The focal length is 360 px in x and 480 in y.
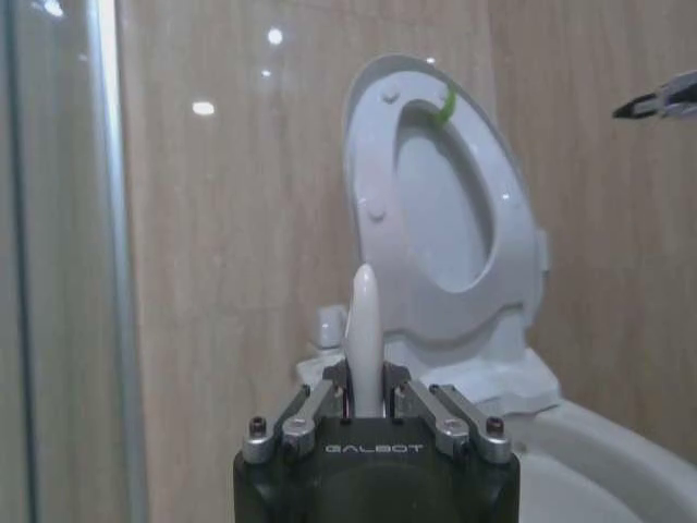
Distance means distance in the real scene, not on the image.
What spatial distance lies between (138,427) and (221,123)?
1.797 ft

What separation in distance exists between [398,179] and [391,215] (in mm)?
138

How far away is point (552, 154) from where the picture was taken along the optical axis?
1015mm

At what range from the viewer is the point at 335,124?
0.961 m

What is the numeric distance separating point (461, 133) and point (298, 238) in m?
0.432

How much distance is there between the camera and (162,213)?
808 mm

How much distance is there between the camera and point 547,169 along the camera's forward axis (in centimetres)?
103.5

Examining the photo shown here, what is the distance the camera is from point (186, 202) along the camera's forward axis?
82.6cm

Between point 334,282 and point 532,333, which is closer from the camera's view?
point 334,282

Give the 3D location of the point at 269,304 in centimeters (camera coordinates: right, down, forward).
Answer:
(-20.4, 7.0, 87.7)

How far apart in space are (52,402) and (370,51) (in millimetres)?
948

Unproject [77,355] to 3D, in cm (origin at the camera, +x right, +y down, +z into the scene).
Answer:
(-51.2, 12.5, 65.7)

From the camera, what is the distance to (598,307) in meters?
0.909

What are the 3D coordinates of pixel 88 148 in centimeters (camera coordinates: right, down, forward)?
(-54.7, -18.4, 73.2)

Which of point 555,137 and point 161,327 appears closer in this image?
point 161,327

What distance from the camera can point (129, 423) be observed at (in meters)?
0.729

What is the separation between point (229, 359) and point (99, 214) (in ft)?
1.171

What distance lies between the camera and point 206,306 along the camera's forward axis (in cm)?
82.0

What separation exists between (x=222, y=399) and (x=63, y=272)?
371 mm

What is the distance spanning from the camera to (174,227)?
812 millimetres

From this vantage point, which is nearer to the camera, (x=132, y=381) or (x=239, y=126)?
(x=132, y=381)

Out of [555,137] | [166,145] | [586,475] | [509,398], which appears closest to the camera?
[586,475]

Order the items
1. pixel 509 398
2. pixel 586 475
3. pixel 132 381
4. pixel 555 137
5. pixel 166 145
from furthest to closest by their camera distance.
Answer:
pixel 555 137
pixel 166 145
pixel 132 381
pixel 509 398
pixel 586 475
